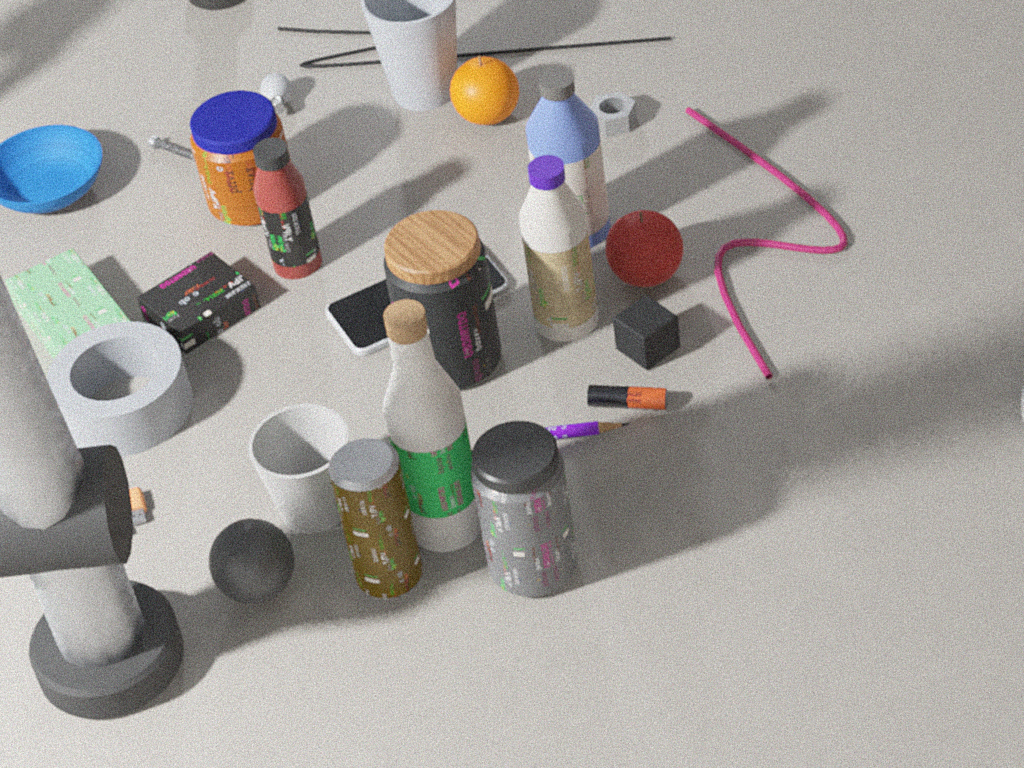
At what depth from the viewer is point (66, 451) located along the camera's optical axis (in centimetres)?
156.5

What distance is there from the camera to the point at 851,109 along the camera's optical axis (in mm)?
2126

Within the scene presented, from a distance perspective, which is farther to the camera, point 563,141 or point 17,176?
point 17,176

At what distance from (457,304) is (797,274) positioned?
12.52 inches

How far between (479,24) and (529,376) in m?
0.51

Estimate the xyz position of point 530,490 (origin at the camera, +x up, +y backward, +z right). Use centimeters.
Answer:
(-7.8, -167.1, 1.4)

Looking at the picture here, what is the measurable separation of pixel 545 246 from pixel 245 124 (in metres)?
0.34

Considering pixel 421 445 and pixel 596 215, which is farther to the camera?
pixel 596 215

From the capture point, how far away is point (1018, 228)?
6.517 feet

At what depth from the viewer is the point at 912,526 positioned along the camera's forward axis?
1763 mm

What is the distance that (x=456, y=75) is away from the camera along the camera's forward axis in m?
2.15

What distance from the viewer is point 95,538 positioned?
1.60 m

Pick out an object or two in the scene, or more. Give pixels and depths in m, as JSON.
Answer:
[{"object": "nut", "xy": [614, 113], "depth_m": 2.160}]

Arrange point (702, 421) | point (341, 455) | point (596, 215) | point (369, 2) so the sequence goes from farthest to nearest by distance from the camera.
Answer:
point (369, 2) > point (596, 215) > point (702, 421) > point (341, 455)

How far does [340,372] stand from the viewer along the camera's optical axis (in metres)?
1.96

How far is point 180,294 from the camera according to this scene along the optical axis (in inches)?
79.14

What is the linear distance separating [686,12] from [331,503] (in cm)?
72.1

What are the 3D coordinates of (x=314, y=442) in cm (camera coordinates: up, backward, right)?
(-4.7, -184.1, -15.9)
